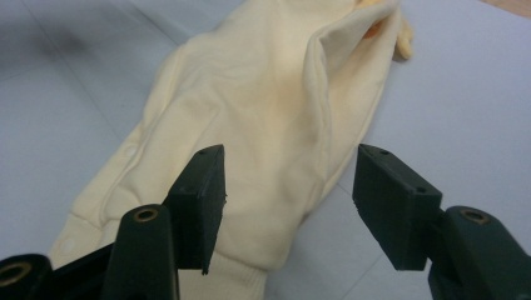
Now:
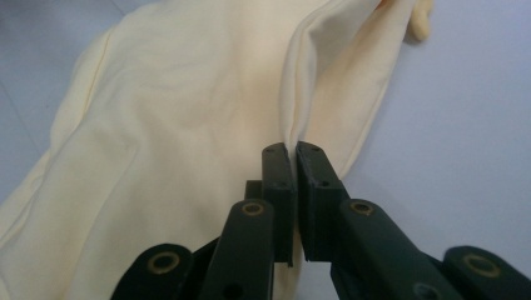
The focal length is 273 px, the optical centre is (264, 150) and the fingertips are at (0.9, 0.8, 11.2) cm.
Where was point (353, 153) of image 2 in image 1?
[362, 130]
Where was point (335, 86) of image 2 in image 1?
[344, 88]
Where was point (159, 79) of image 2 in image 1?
[224, 73]
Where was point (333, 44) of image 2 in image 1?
[339, 51]
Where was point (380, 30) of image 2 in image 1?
[374, 49]
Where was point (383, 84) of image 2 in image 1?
[381, 85]
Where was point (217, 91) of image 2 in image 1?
[261, 84]
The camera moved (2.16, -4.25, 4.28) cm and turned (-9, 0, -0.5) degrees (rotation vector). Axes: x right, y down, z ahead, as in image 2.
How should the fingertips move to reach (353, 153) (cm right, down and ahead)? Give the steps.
Same point in image 1: (362, 130)
Lens distortion: small
Corrected for the turn = (362, 130) rotated by (9, 0, 0.5) degrees = (365, 87)
Parallax in y = 87 − 153 = -66 px
Pixels from centre = 87 − 150 = -63 px
Depth = (focal length × move down − pixels from centre × move ahead) / parallax = (273 × (-4.25) − (-63) × 4.28) / (-66) = (-1160.25 − (-269.64)) / (-66) = -890.61 / (-66) = 13.5 cm
Right of the camera = (x − centre x) × depth / focal length = (353 − 264) × 13.5 / 273 = 4.4 cm
Down from the camera = (y − centre y) × depth / focal length = (153 − 150) × 13.5 / 273 = 0.1 cm
From the fingertips = (right, down, depth) − fingertips = (4.4, 0.1, 13.5) − (0.9, 0.8, 11.2) = (3.5, -0.7, 2.3) cm
Between the fingers? no
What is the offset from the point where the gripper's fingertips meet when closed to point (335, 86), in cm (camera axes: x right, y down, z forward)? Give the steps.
Same point in image 1: (344, 88)
Lens distortion: small
Corrected for the turn = (344, 88) rotated by (9, 0, 0.5) degrees = (349, 42)
Parallax in y = 42 − 86 = -44 px
Pixels from centre = 42 − 150 = -108 px
Depth = (focal length × move down − pixels from centre × move ahead) / parallax = (273 × (-4.25) − (-108) × 4.28) / (-44) = (-1160.25 − (-462.24)) / (-44) = -698.01 / (-44) = 15.9 cm
Right of the camera = (x − centre x) × depth / focal length = (335 − 264) × 15.9 / 273 = 4.1 cm
Down from the camera = (y − centre y) × depth / focal length = (86 − 150) × 15.9 / 273 = -3.7 cm
From the fingertips = (right, down, depth) − fingertips = (4.1, -3.7, 15.9) − (0.9, 0.8, 11.2) = (3.2, -4.5, 4.7) cm
Between the fingers? no
